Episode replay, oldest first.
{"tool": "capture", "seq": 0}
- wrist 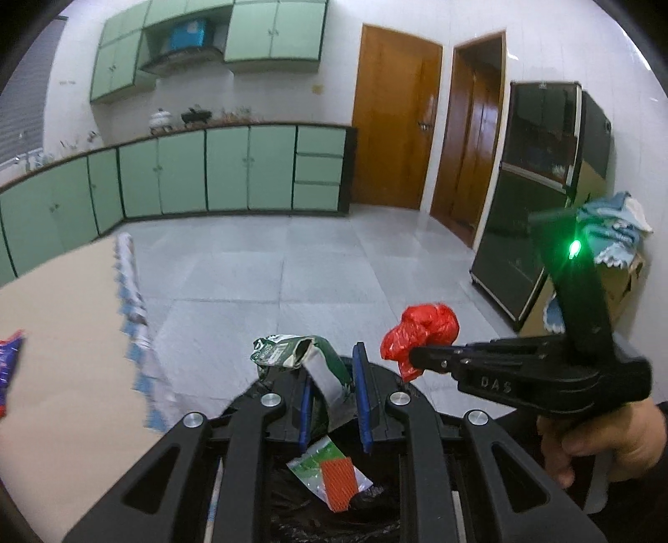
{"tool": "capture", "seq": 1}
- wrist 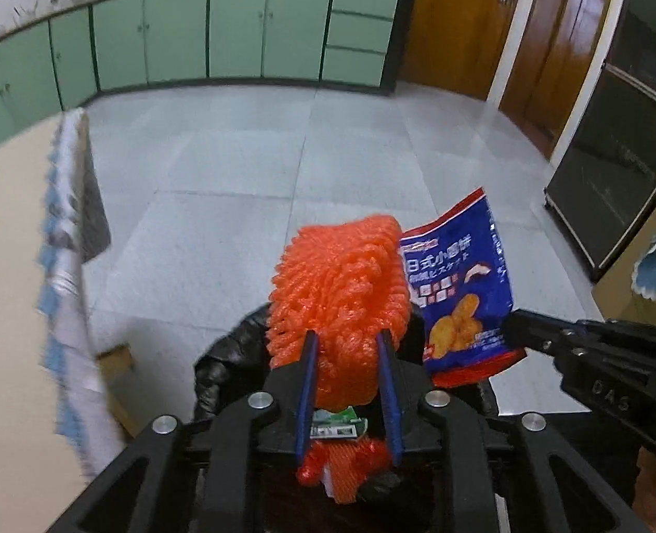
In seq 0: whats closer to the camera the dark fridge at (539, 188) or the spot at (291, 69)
From the camera's viewpoint, the closer of the dark fridge at (539, 188) and the spot at (291, 69) is the dark fridge at (539, 188).
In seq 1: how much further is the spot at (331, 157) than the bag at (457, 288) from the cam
From the viewpoint, the spot at (331, 157) is farther than the bag at (457, 288) by approximately 0.98 m.
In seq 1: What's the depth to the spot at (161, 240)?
The photo places the spot at (161, 240) at a depth of 0.83 m.
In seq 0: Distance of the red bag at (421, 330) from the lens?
The red bag at (421, 330) appears at a camera distance of 0.20 m.
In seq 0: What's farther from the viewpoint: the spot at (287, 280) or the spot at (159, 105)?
Of the two, the spot at (287, 280) and the spot at (159, 105), the farther is the spot at (159, 105).
